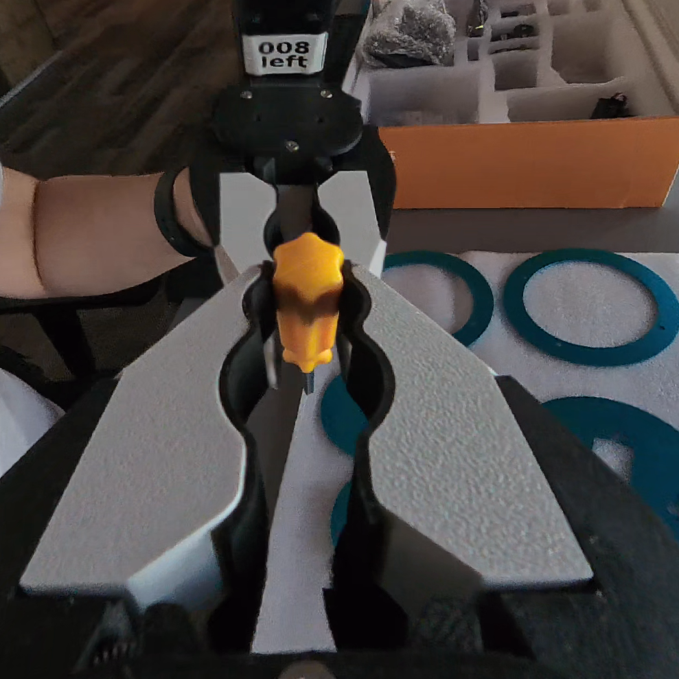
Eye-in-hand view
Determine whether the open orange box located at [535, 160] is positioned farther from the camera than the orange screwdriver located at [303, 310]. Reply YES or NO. YES.
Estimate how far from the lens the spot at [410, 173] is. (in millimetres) Approx. 490 millimetres.
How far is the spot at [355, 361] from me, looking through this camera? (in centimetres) Approx. 10.9 centimetres.
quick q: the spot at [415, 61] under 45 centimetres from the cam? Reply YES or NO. NO.
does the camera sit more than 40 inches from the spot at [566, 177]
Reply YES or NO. NO.
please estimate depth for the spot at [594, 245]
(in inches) Approx. 18.2 inches.
